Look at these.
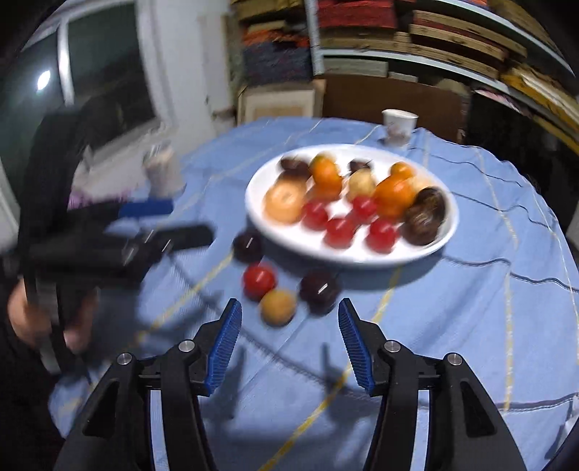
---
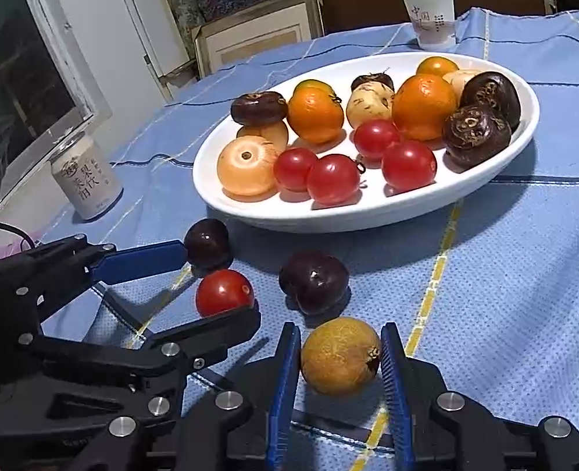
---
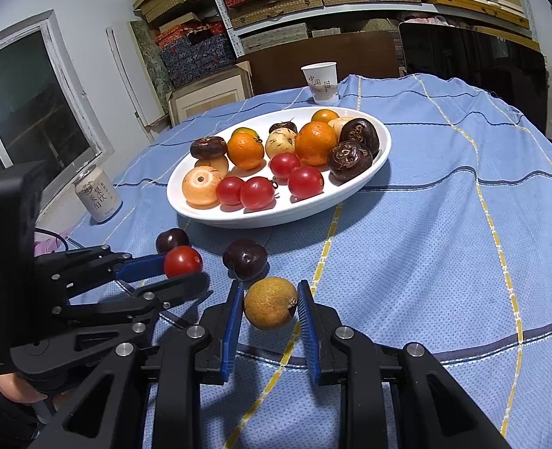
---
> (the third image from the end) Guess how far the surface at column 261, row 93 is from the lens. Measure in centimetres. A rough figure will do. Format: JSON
{"answer_cm": 127}
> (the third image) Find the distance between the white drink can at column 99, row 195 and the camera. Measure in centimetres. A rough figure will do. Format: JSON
{"answer_cm": 31}
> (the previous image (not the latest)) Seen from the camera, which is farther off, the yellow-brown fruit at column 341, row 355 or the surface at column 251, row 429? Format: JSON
{"answer": "yellow-brown fruit at column 341, row 355"}
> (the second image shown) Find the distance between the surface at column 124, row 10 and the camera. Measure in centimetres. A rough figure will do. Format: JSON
{"answer_cm": 121}
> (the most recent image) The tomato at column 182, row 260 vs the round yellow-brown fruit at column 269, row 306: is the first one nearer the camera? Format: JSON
{"answer": false}
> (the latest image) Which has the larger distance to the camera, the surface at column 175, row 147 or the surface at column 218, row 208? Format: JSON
{"answer": "surface at column 175, row 147"}
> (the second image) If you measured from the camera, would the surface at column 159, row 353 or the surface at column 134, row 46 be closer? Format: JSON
{"answer": "surface at column 159, row 353"}
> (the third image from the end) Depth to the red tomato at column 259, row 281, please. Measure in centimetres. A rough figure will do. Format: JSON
{"answer_cm": 18}
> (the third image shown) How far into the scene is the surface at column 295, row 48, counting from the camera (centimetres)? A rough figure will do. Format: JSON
{"answer_cm": 105}
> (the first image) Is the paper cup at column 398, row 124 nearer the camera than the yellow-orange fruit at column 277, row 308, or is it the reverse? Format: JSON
{"answer": "yellow-orange fruit"}
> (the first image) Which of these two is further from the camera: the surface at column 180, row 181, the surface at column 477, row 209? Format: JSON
{"answer": "surface at column 180, row 181"}
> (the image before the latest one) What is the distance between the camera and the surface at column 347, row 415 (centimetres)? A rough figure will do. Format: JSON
{"answer_cm": 13}
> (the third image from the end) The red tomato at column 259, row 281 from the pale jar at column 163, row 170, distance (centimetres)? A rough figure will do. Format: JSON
{"answer_cm": 27}
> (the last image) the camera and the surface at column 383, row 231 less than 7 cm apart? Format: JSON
{"answer": false}
